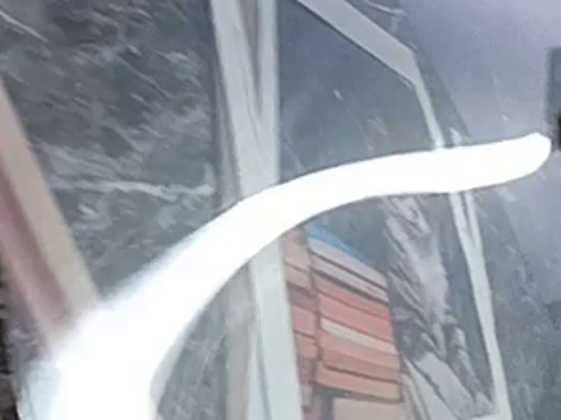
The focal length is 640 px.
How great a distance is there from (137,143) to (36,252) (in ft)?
0.309

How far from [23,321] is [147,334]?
0.056 m

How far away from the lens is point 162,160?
295 millimetres

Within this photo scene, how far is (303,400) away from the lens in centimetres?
30.8

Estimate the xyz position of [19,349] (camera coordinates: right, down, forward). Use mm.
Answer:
(-87, 49, 204)

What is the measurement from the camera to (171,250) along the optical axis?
28.0 centimetres

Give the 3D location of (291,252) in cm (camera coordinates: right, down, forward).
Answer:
(0.6, 2.2, 34.4)

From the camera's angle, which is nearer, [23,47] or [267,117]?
[23,47]

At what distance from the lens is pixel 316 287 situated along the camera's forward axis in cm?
34.9

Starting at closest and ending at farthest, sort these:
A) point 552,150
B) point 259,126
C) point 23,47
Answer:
point 23,47 → point 552,150 → point 259,126

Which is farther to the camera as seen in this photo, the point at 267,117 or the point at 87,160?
the point at 267,117

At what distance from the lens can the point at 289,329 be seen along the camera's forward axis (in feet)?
1.050

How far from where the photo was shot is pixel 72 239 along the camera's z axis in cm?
23.9

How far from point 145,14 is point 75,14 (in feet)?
0.165

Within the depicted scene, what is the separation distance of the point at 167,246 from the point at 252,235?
0.194 ft

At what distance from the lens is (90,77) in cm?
27.7

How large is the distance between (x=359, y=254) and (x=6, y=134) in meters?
0.241

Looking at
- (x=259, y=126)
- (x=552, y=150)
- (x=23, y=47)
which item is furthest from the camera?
(x=259, y=126)

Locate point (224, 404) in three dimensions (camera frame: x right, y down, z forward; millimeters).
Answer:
(-22, 83, 269)

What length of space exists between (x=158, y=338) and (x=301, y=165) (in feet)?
0.526

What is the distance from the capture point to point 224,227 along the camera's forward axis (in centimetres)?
31.1

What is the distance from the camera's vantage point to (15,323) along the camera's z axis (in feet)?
0.679
